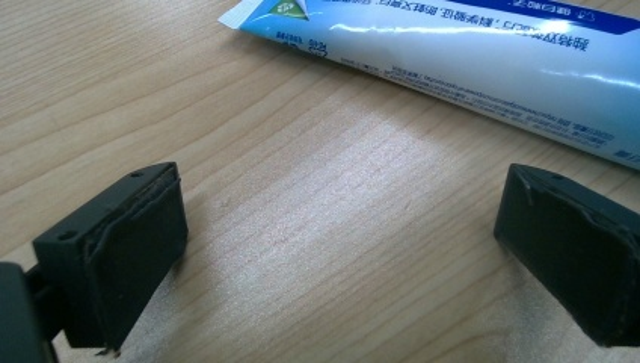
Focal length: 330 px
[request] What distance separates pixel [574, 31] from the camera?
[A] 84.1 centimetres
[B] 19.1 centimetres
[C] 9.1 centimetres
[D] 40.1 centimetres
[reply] [C] 9.1 centimetres
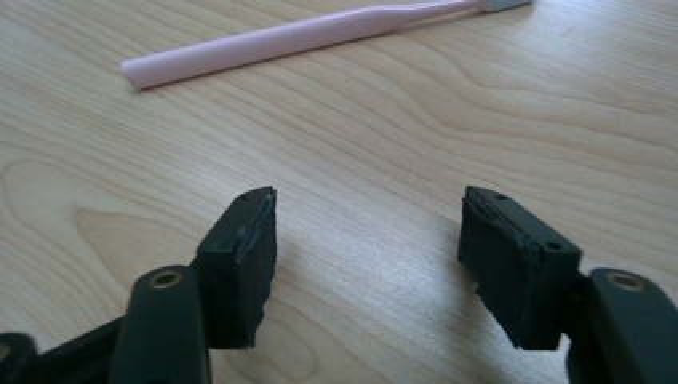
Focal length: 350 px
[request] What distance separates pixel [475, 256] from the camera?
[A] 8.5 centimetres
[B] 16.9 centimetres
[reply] [A] 8.5 centimetres
